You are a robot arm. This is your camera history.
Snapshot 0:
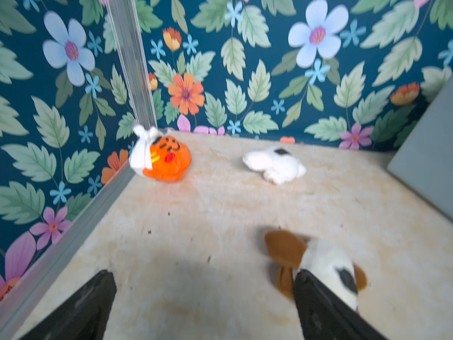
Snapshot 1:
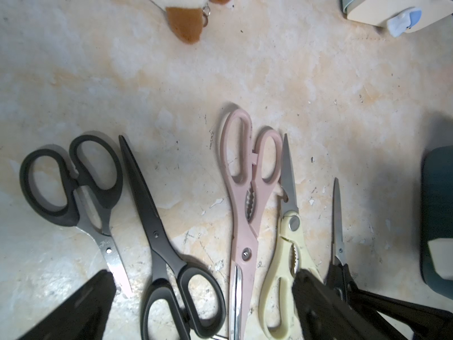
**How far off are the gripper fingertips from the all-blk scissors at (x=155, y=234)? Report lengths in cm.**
6.6

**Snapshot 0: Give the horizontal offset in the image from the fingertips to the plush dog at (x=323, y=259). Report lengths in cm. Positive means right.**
11.1

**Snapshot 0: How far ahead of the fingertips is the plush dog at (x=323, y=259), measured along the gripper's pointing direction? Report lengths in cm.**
6.4

